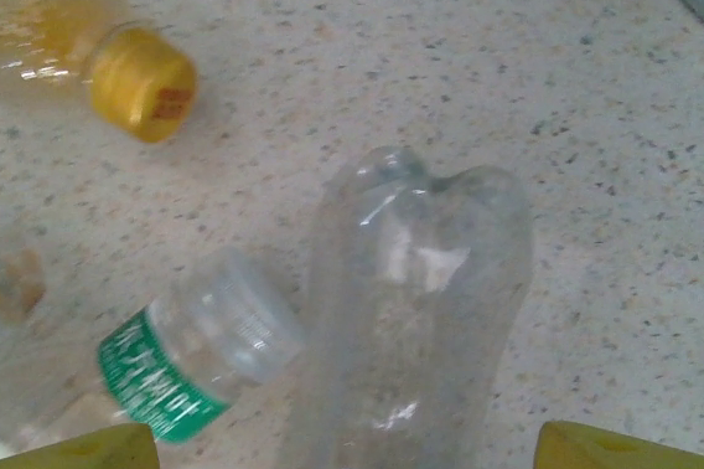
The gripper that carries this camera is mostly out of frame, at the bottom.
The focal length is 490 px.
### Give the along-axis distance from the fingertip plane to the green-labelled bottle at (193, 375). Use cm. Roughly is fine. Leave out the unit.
3

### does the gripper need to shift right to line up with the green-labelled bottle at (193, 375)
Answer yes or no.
No

